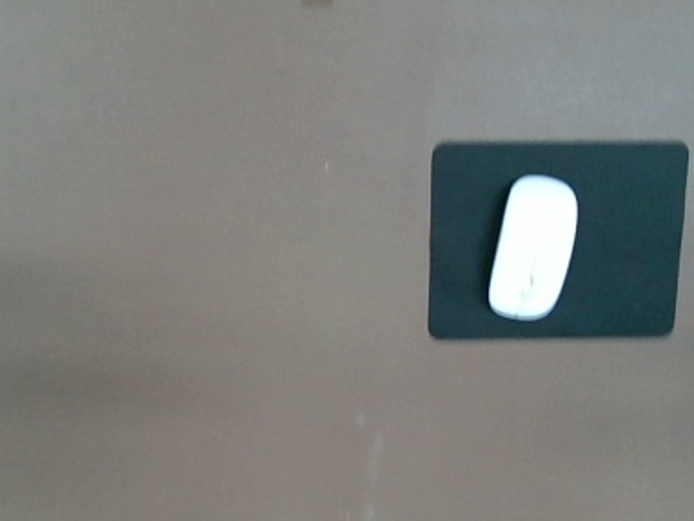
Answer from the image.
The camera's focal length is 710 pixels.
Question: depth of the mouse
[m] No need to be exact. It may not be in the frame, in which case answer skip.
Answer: That's 0.57 m.

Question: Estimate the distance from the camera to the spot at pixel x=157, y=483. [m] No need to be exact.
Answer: Somewhere near 0.59 m.

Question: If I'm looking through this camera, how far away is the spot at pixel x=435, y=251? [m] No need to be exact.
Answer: It's roughly 0.58 m from the lens.

